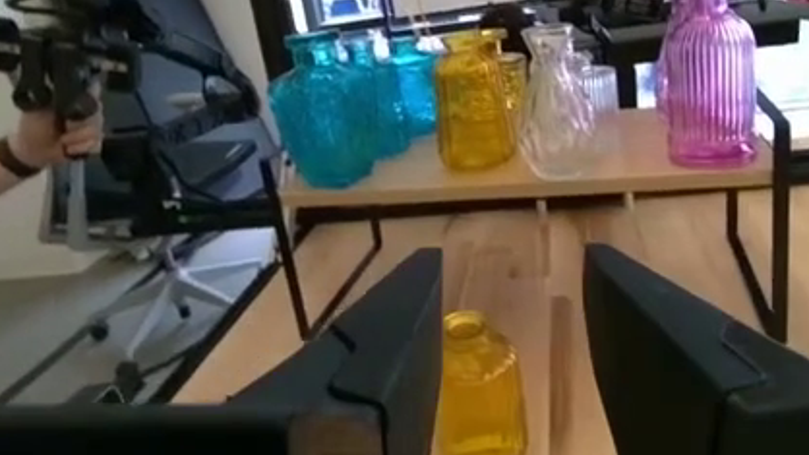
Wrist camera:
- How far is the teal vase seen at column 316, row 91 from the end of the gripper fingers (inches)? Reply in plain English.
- Distance from the fingertips to the teal vase seen at column 316, row 91: 16.6 inches.
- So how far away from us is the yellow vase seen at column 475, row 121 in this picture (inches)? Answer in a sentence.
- Along the camera's viewing axis, the yellow vase seen at column 475, row 121 is 20.0 inches out.
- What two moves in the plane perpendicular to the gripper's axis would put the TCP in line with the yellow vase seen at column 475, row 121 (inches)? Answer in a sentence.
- The gripper should go 0.2 inches to the right and 3.5 inches down.
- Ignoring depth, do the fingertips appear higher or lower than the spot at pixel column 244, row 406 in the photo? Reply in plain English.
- In the photo, the fingertips appear higher than the spot at pixel column 244, row 406.
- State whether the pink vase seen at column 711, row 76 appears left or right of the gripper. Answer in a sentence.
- To bring the tool in line with the pink vase seen at column 711, row 76, nudge it right.
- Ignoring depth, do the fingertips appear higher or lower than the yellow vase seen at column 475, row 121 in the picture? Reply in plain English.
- In the picture, the fingertips appear lower than the yellow vase seen at column 475, row 121.
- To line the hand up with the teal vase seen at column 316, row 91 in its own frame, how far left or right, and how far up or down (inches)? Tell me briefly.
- You'd move 4.8 inches to the left and 2.7 inches down.
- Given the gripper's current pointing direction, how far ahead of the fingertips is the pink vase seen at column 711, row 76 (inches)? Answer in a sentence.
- The along-axis distance from the fingertips to the pink vase seen at column 711, row 76 works out to 13.6 inches.
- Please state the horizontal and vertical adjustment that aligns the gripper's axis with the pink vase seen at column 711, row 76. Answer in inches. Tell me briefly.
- Shift 6.8 inches to the right and 1.7 inches down.
